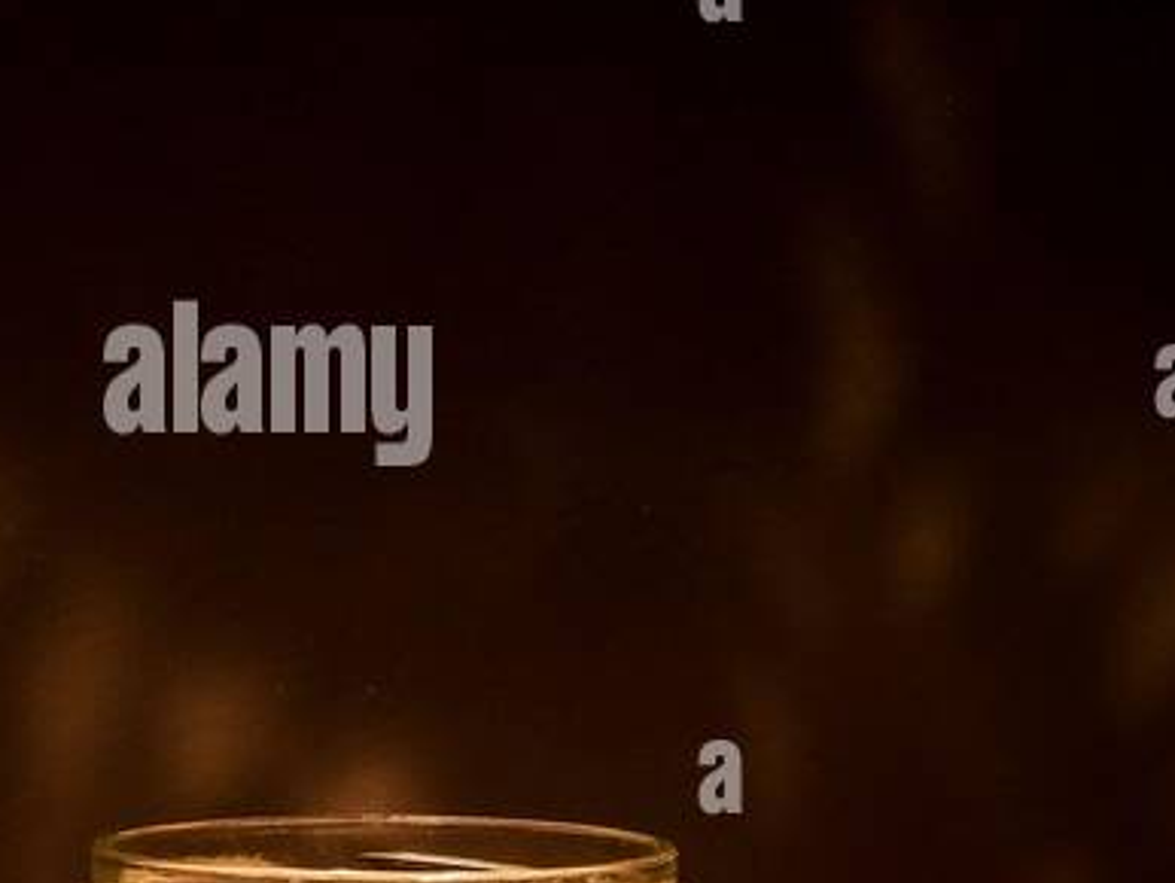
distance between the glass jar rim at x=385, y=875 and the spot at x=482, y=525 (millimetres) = 104
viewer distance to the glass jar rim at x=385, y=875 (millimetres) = 899
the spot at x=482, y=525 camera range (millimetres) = 993
